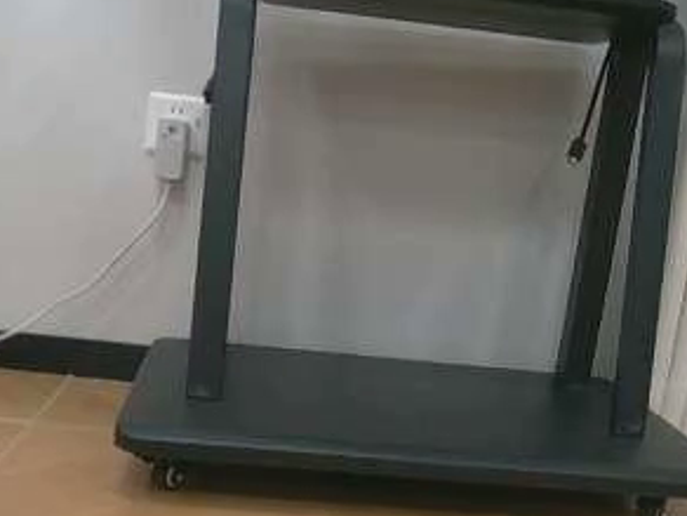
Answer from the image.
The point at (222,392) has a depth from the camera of 111 centimetres.
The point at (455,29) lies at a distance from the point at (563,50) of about 16 centimetres.
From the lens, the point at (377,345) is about 143 centimetres away.
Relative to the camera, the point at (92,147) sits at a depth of 137 centimetres.
